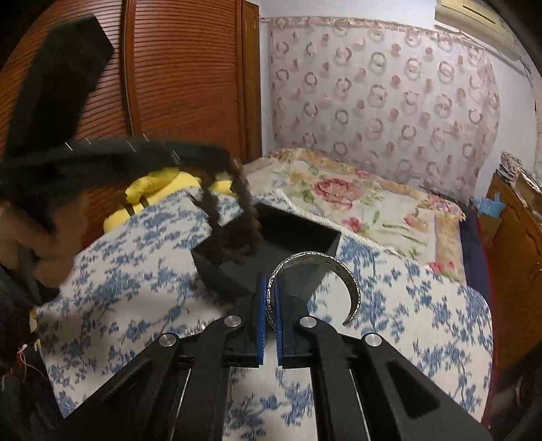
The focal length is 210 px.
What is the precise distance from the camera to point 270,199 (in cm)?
82.0

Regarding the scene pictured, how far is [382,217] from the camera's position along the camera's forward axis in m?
0.85

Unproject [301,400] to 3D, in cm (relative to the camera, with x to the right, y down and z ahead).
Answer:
(2.8, 15.6, 14.1)

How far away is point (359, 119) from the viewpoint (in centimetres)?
159.8

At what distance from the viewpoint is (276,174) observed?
1.12 meters

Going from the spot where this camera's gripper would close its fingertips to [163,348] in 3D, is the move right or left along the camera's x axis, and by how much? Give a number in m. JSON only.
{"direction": "left", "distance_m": 0.040}

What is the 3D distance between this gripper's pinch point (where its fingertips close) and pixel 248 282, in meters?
0.13

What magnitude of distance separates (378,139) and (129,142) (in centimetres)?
201.4

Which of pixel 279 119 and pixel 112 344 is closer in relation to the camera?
pixel 112 344

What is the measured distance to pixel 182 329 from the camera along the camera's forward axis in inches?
7.93

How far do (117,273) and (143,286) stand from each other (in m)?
0.07

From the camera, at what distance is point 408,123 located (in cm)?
135.5

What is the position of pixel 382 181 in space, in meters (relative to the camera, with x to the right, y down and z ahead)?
(0.681, -0.284, 1.112)

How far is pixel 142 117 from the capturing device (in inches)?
26.22

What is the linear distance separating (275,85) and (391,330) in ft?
7.56

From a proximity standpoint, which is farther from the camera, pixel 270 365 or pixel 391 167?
pixel 391 167

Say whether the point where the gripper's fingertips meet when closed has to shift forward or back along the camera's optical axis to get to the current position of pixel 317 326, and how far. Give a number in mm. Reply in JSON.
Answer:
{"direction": "back", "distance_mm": 54}

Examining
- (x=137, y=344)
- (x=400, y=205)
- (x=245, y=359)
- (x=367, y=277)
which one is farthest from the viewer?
(x=400, y=205)

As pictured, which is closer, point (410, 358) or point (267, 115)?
point (410, 358)

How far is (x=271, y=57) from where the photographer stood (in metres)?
1.64

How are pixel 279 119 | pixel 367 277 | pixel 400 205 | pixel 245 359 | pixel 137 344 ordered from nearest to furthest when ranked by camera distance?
pixel 245 359 → pixel 137 344 → pixel 367 277 → pixel 400 205 → pixel 279 119

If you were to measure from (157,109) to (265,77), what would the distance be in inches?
62.80

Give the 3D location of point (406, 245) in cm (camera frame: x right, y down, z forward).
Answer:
(53.6, 6.3, 69.2)

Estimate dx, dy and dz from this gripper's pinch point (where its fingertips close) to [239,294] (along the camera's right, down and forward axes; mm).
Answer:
(-32, 28, 69)

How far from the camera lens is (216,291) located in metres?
0.24

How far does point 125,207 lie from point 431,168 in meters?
2.17

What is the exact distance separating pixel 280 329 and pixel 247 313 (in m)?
0.02
